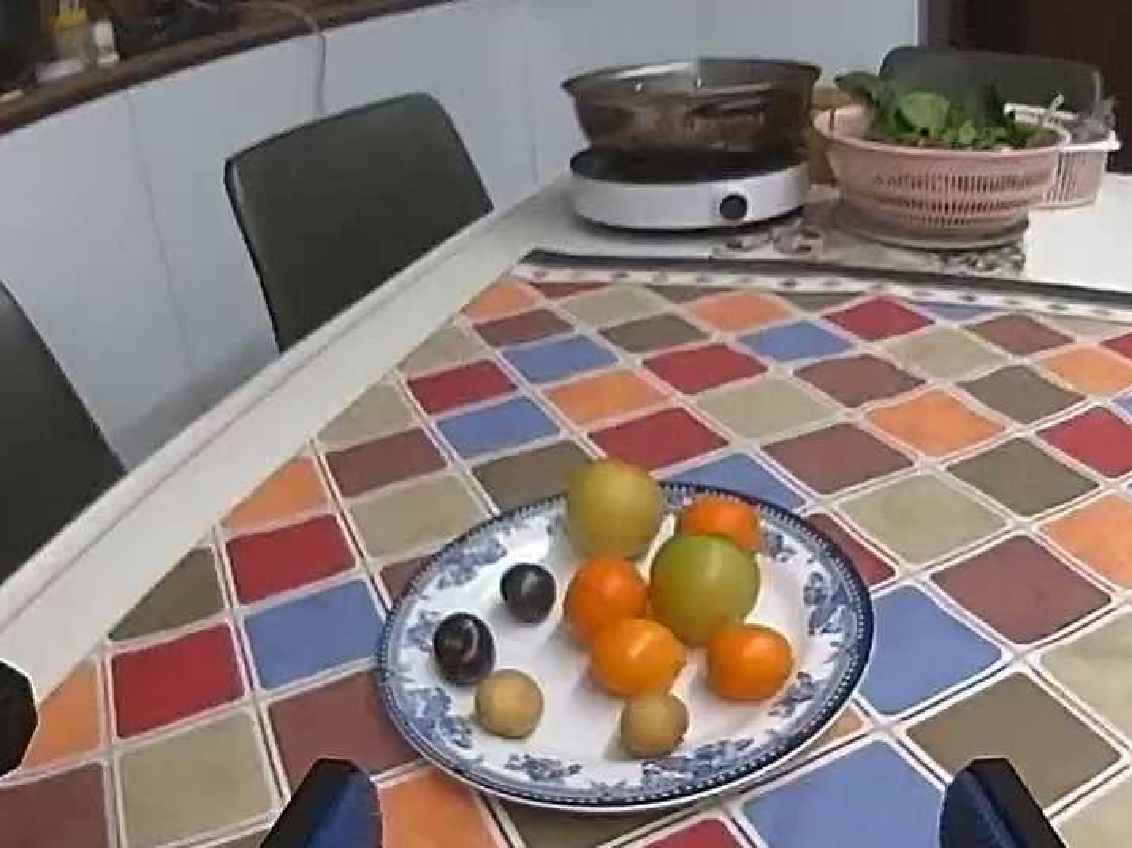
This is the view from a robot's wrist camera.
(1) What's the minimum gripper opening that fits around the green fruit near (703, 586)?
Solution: Around 4.4cm, I'd say.
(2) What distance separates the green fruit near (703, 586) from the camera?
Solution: 40.4cm or so.
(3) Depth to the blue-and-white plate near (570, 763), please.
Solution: Depth: 36.1cm.
